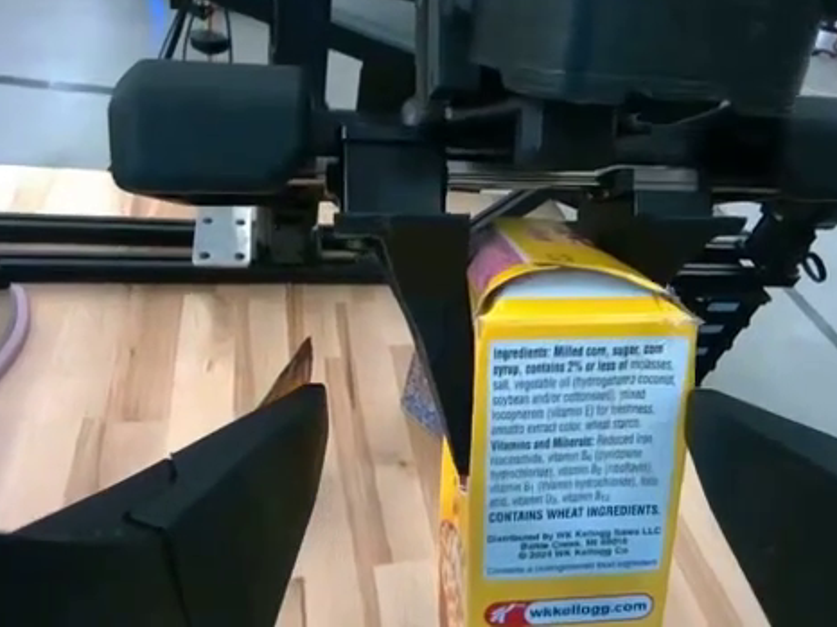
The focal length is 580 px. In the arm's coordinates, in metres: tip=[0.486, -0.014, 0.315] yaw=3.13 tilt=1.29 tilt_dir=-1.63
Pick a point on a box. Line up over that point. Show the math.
Box: pixel (561, 511)
Going straight down, the gripper lands at: (509, 410)
Error right in the picture ≈ 0.013 m
Error up in the picture ≈ -0.009 m
Picture right, in the arm's axes = (cos(yaw), sin(yaw)) = (cos(3.13), sin(3.13)) = (-1.000, 0.012)
Picture up, in the arm's axes = (-sin(yaw), cos(yaw)) = (-0.012, -1.000)
Move = error right × picture right + error up × picture up = 0.013 × (-1.000, 0.012) + (-0.009) × (-0.012, -1.000) = (-0.013, 0.009) m
Goal = tip + move = (0.486, -0.014) + (-0.013, 0.009) = (0.473, -0.005) m
Length of the move = √((-0.013)² + 0.009²) = 0.016 m
Already lined up (within 0.02 m)? 0.016 < 0.02, so yes
